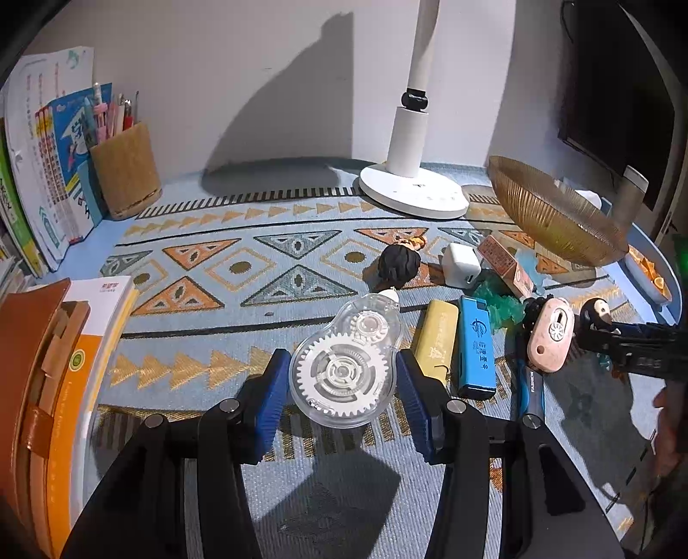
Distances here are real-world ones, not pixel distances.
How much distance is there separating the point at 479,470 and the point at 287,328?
143 mm

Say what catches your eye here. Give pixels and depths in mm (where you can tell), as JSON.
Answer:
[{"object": "pen cup", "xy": [125, 171]}, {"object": "clear correction-tape dispenser", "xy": [346, 366]}, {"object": "blue lighter", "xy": [475, 344], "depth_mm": 155}, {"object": "yellow lighter", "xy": [437, 339], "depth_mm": 157}, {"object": "white charger", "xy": [460, 265], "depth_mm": 196}, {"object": "orange box", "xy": [505, 265], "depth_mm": 178}]

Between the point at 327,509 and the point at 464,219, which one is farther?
the point at 464,219

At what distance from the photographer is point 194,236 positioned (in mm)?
239

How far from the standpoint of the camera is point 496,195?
303 mm

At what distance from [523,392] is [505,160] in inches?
15.69

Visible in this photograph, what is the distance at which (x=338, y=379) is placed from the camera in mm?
110

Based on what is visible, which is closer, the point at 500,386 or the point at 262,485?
the point at 262,485

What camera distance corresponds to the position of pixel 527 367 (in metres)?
0.14

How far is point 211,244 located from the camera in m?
0.23

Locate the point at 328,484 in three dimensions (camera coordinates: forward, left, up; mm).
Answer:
(103, 6, -96)

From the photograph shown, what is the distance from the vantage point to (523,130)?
1.219ft

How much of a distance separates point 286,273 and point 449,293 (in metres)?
0.13

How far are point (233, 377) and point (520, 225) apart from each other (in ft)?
1.17

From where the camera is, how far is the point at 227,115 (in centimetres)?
30.0

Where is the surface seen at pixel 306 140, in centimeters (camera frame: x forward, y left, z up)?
(35.9, 5.3, 22.4)

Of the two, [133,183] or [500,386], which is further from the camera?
[133,183]

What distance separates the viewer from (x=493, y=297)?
0.18 m
